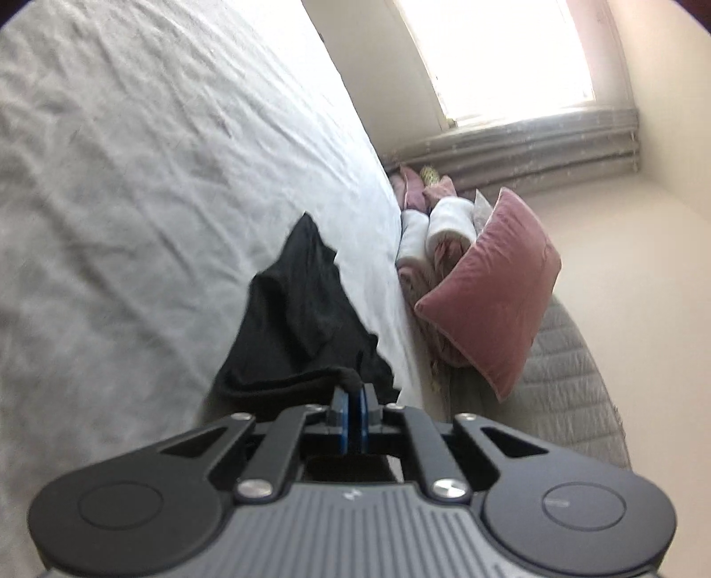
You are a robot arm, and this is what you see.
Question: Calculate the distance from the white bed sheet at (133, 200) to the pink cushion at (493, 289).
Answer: 89.5 centimeters

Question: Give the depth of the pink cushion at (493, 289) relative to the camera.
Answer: 88.3 centimeters

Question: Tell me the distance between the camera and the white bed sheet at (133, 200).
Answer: 17.4 centimeters

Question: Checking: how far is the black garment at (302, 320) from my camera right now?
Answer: 36.0 centimeters

